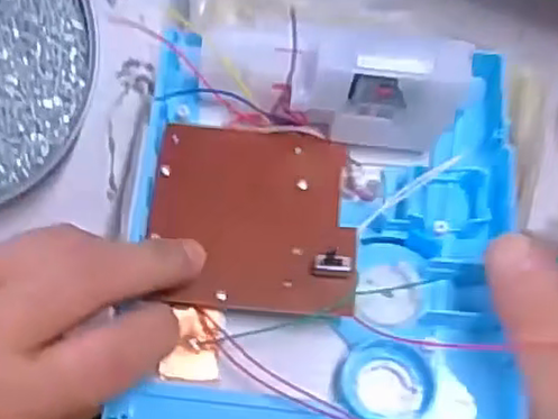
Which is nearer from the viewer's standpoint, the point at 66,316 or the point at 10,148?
the point at 66,316

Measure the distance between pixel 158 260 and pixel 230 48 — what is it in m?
0.110

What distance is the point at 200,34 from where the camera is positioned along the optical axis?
309 millimetres

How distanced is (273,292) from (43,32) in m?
0.159

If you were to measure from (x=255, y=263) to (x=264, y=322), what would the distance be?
0.021m

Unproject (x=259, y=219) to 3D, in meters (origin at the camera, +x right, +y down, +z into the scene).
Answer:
(-0.008, 0.004, 0.274)

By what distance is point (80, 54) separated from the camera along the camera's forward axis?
1.055ft

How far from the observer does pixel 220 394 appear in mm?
247

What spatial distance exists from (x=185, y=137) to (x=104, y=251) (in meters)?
0.074

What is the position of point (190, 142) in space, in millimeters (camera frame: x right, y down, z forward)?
(-35, -25, 286)

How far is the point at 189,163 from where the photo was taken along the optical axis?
0.929 ft

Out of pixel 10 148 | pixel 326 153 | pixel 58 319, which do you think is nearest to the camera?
pixel 58 319

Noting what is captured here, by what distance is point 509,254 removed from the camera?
24.5 centimetres

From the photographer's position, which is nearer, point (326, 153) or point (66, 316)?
point (66, 316)

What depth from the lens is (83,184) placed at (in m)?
0.334

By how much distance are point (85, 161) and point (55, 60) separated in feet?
0.147

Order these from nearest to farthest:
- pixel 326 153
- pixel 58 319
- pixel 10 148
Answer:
pixel 58 319
pixel 326 153
pixel 10 148

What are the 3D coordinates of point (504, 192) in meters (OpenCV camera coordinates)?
(0.079, -0.004, 0.284)

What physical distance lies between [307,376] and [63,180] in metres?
0.150

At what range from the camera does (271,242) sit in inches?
10.57

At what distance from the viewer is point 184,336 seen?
0.827ft

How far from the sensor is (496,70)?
12.12 inches
